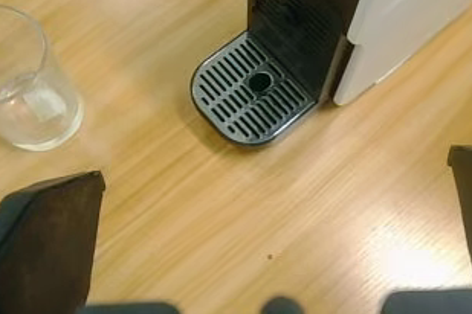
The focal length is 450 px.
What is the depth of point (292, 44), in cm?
32.9
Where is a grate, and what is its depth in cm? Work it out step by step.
Pixel: (243, 92)
Endpoints: (209, 56), (282, 132)
Size in the image = √((282 − 209)² + (132 − 56)²) = 105 px
Actual size ≈ 8.5 cm
Distance from the camera = focal length × actual size ÷ size in the image = 450 × 8.5 ÷ 105 = 36.4 cm
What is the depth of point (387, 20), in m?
0.279
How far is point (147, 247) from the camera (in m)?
0.344
